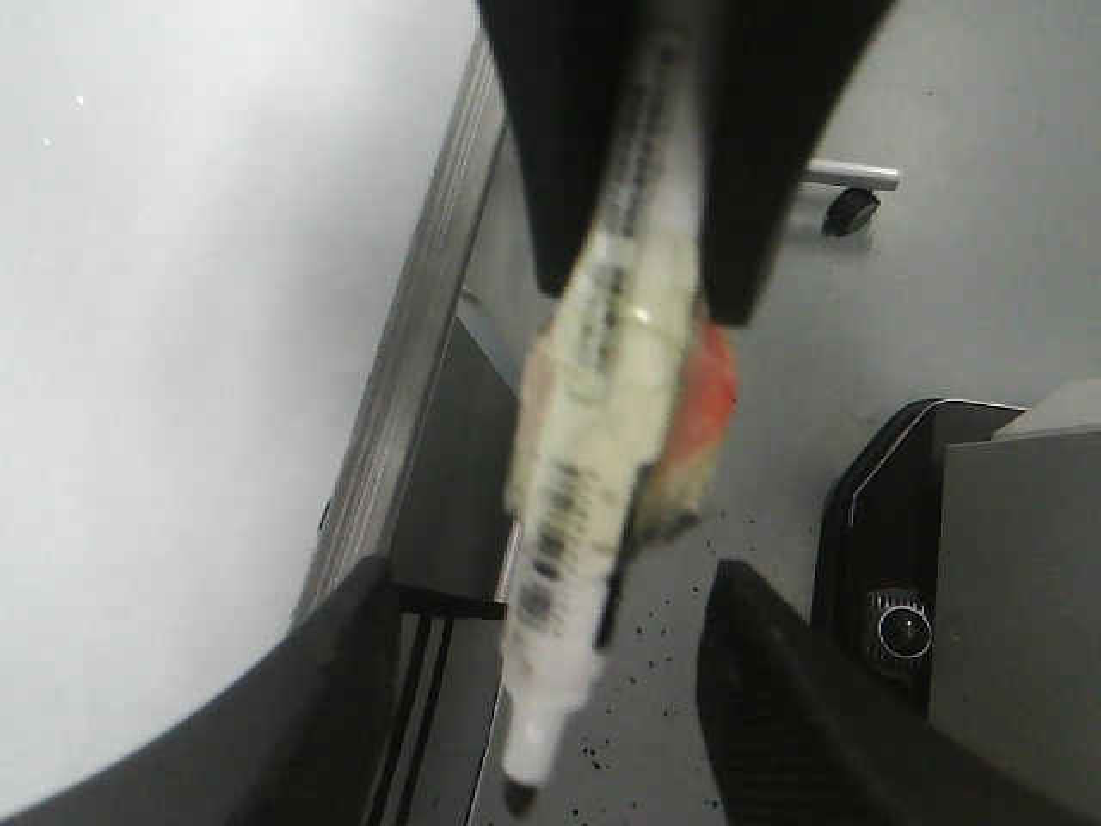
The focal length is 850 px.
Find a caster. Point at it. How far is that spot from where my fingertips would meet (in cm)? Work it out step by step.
Where the fingertips would meet: pixel (548, 619), depth ≈ 11.6 cm
Caster: pixel (854, 207), depth ≈ 110.3 cm
Ahead = object depth - fingertip depth = 110.3 - 11.6 = 98.7 cm
Right of the fingertips ≈ 39.2 cm
Down from the fingertips ≈ -25.4 cm
Total distance = √(ahead² + right² + down²) = √(98.7² + 39.2² + (-25.4)²) = 109.2 cm
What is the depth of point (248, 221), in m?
0.235
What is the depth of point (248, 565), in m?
0.234
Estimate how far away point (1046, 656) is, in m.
0.630
